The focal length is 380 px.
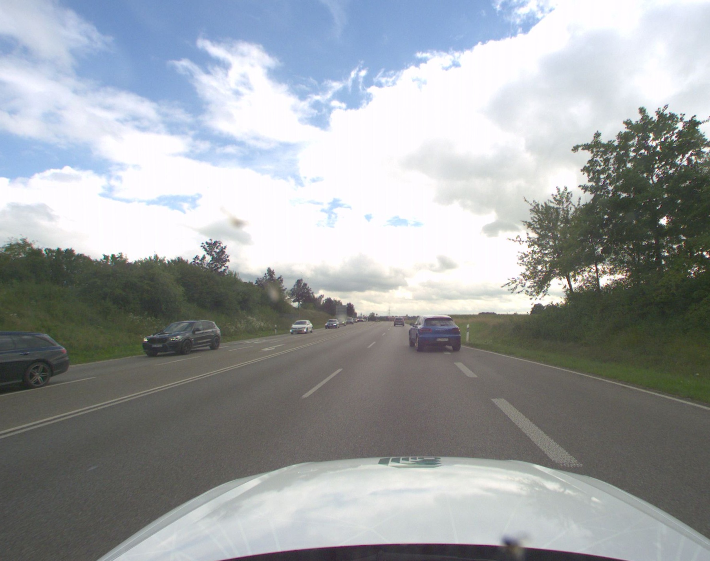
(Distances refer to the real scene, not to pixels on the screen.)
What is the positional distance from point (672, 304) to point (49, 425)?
58.6ft

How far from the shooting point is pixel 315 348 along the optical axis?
20.2 metres

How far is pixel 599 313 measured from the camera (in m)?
13.9

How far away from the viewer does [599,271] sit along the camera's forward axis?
17.0 meters

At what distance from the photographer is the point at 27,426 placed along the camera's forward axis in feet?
21.2

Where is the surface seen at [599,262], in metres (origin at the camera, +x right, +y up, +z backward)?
(11.83, 0.87, -17.10)

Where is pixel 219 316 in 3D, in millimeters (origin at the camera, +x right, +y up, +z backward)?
(-13489, -3754, -41038)

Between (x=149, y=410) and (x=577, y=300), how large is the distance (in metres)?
19.9

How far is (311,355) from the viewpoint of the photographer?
52.2ft

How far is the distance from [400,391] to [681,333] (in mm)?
10724

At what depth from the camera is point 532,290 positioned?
23.4 meters

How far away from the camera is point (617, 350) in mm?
12901

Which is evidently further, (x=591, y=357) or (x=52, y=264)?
(x=52, y=264)

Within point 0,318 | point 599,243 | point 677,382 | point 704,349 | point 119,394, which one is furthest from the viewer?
point 0,318

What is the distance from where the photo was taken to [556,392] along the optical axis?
6.72m

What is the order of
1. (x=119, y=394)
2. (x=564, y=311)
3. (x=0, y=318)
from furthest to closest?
(x=0, y=318)
(x=564, y=311)
(x=119, y=394)

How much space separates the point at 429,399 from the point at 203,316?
34302mm

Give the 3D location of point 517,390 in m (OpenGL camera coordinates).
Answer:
(3.22, -2.13, -7.02)

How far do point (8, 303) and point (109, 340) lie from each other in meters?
4.62

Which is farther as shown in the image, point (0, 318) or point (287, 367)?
point (0, 318)

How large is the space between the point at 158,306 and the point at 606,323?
30.6 metres

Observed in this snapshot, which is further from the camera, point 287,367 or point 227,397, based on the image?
point 287,367

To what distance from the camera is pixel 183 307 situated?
1400 inches
